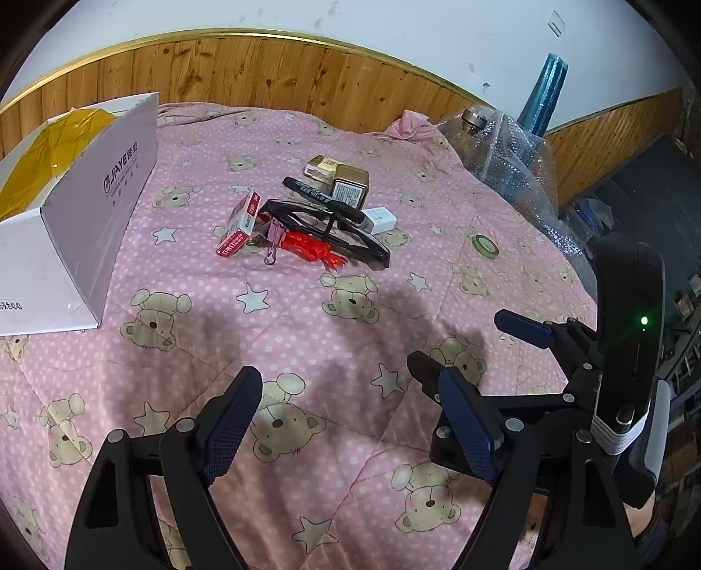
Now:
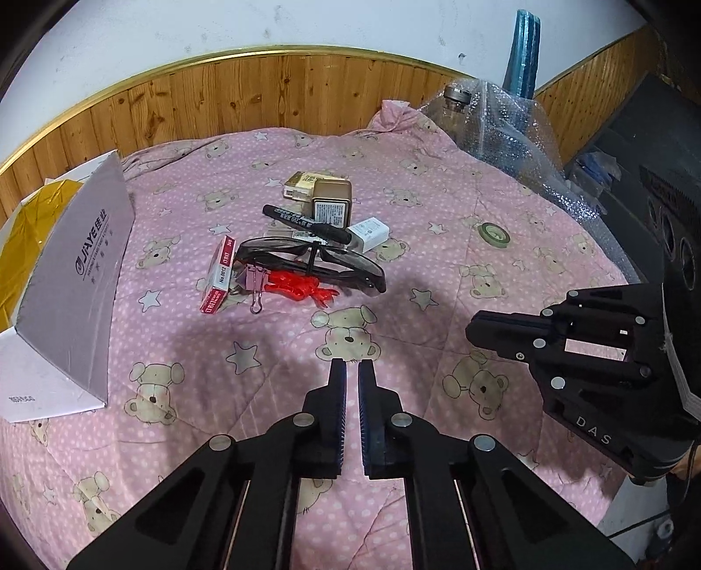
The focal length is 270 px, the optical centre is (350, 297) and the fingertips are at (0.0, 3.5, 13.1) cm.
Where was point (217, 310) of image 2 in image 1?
[233, 255]
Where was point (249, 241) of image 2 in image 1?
[276, 199]
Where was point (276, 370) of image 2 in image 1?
[284, 315]
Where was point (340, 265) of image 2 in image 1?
[352, 237]
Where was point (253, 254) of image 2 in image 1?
[278, 210]
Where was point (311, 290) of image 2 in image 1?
[323, 253]
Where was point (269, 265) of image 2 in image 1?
[289, 224]
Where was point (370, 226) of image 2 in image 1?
[380, 213]
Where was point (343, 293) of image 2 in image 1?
[350, 263]
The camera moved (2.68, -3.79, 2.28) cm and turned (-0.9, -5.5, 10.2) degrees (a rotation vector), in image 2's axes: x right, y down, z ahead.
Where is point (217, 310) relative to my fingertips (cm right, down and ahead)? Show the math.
In image 1: (233, 255)
Lens distortion: small
With the camera's turn undone = (233, 255) rotated by (0.9, 5.5, -10.2) degrees = (257, 271)
Shift in x = 257 - 217 = 40 px
Pixels from centre = 257 - 350 = -93 px
Depth = (focal length × move right - pixels from centre × move ahead) / shift = (270 × 2.68 - (-93) × 2.28) / 40 = (723.6 - (-212.04)) / 40 = 935.64 / 40 = 23.4 cm
Right of the camera ≈ -12.6 cm
Down from the camera ≈ 1.3 cm
From the fingertips = (right, down, depth) - fingertips = (-12.6, 1.3, 23.4) - (0.0, 3.5, 13.1) = (-12.6, -2.2, 10.3) cm
Between the fingers? no
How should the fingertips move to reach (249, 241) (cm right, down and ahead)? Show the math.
In image 1: (276, 199)
Lens distortion: small
With the camera's turn undone = (276, 199) rotated by (0.9, 5.5, -10.2) degrees = (287, 209)
Shift in x = 287 - 249 = 38 px
Pixels from centre = 287 - 350 = -63 px
Depth = (focal length × move right - pixels from centre × move ahead) / shift = (270 × 2.68 - (-63) × 2.28) / 38 = (723.6 - (-143.64)) / 38 = 867.24 / 38 = 22.8 cm
Right of the camera ≈ -9.2 cm
Down from the camera ≈ -5.0 cm
From the fingertips = (right, down, depth) - fingertips = (-9.2, -5.0, 22.8) - (0.0, 3.5, 13.1) = (-9.2, -8.5, 9.7) cm
Between the fingers? no
